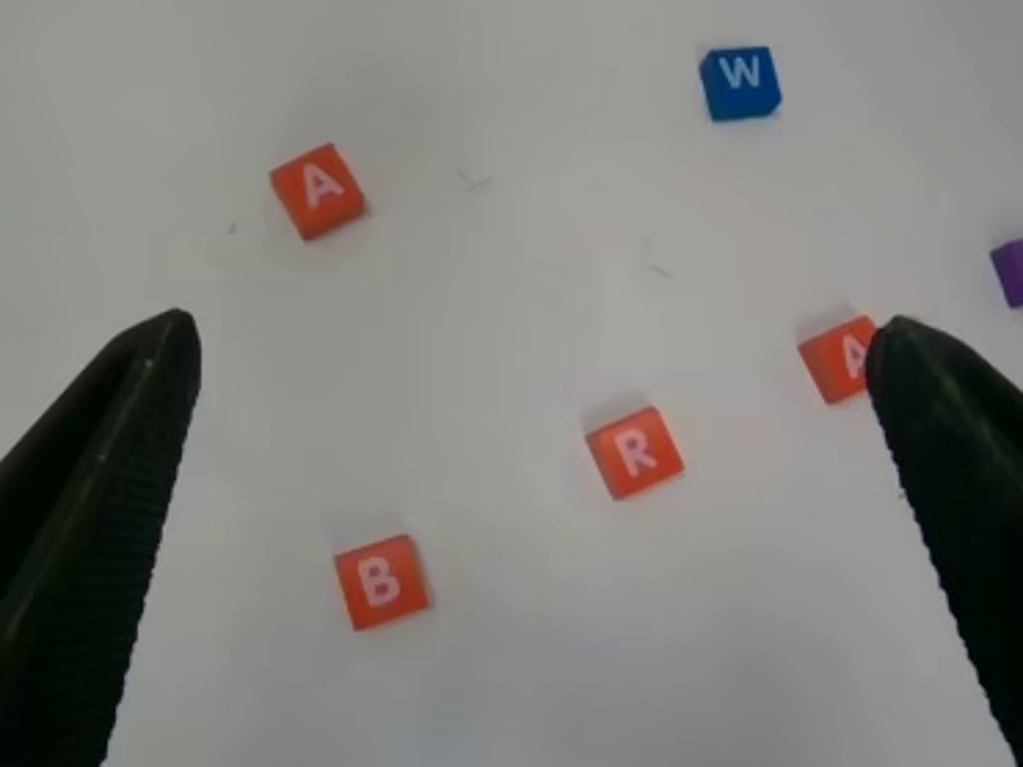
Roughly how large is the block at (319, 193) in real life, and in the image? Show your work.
Physical size ≈ 3.2 cm
Opposite edges: (301, 158), (336, 224)
Size in the image = √((336 - 301)² + (224 - 158)²) = 75 px
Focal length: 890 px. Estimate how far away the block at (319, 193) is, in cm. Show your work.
Depth = focal length × physical size / size in the image = 890 × 3.2 / 75 = 38.0 cm
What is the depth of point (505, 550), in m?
0.364
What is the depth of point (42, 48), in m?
0.388
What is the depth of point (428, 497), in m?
0.365
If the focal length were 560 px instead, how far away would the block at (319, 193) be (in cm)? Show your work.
Depth = focal length × physical size / size in the image = 560 × 3.2 / 75 = 23.9 cm
